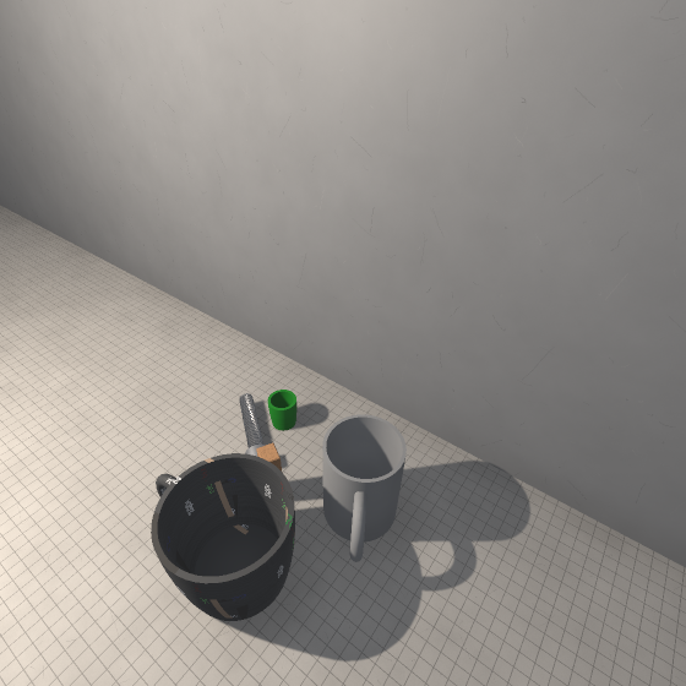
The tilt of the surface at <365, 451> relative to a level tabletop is 90°.
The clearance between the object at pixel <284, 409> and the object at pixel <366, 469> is 8 centimeters.
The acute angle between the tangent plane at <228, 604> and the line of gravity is 5°.
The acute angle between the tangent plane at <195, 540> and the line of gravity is 10°.
